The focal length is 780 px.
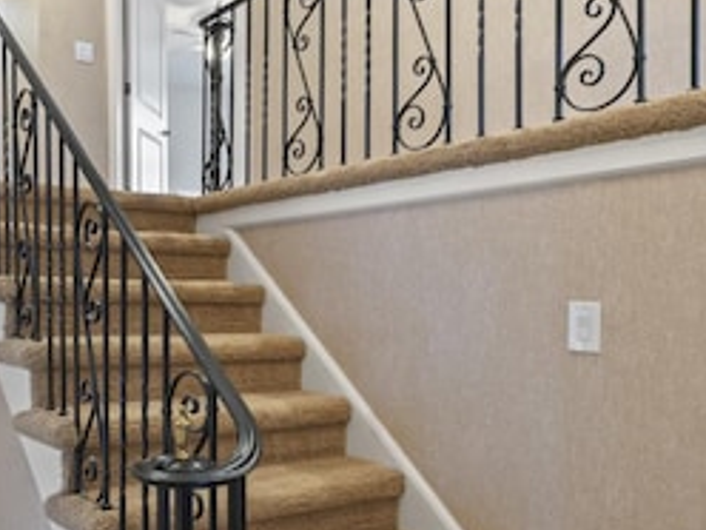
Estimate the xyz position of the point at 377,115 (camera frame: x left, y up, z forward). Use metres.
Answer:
(-0.09, 0.80, 4.31)

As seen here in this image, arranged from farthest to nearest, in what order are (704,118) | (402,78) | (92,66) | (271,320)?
(92,66) → (402,78) → (271,320) → (704,118)

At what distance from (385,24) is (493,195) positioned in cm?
213

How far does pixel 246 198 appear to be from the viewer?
320 centimetres

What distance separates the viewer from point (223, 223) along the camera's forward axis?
338 centimetres

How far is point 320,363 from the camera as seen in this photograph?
2911 mm

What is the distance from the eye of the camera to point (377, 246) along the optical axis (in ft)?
8.99

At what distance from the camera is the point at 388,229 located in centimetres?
270

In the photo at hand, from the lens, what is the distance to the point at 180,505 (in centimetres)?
146

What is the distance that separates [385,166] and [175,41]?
5378 millimetres

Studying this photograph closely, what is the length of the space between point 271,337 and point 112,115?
2.75 meters

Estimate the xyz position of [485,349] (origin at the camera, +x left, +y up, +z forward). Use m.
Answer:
(-0.35, -0.24, 2.41)

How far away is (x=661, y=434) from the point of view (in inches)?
81.5

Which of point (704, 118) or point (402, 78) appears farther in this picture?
point (402, 78)

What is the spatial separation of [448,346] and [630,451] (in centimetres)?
58

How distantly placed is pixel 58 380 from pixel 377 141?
245cm

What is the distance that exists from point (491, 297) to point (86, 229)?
1284 millimetres

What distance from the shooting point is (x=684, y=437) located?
203cm

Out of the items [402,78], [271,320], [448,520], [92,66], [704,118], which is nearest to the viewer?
[704,118]

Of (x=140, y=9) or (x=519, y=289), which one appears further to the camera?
(x=140, y=9)

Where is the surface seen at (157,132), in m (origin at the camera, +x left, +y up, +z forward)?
(1.47, 1.00, 5.67)

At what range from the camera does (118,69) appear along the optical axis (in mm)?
5014

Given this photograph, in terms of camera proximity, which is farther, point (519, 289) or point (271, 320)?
point (271, 320)
